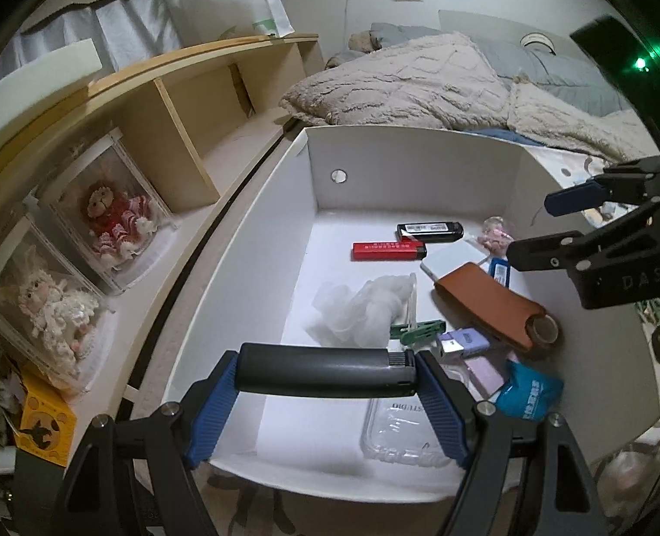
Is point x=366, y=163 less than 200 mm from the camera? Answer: nope
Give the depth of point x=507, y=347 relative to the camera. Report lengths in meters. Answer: about 0.186 m
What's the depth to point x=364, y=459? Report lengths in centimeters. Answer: about 15.1 cm
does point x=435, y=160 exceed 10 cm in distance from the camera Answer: yep
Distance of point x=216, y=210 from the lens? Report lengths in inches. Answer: about 16.4 in
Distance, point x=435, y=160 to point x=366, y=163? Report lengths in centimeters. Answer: about 8.0 cm
